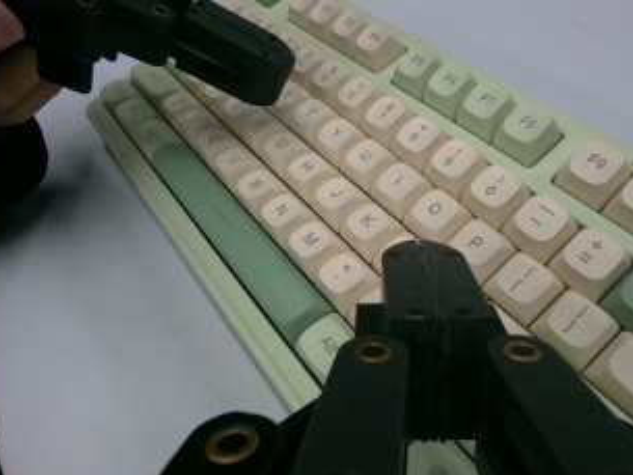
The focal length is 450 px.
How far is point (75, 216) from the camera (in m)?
0.228
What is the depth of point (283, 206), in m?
0.169
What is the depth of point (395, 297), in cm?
8.1
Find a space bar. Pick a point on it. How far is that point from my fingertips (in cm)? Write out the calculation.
Where the fingertips would meet: pixel (414, 275), depth ≈ 11.2 cm
Space bar: pixel (293, 303), depth ≈ 14.7 cm
Forward = object depth - fingertip depth = 14.7 - 11.2 = 3.5 cm
Right of the fingertips ≈ -3.7 cm
Down from the fingertips ≈ 1.2 cm
Distance = √(forward² + right² + down²) = √(3.5² + (-3.7)² + 1.2²) = 5.2 cm
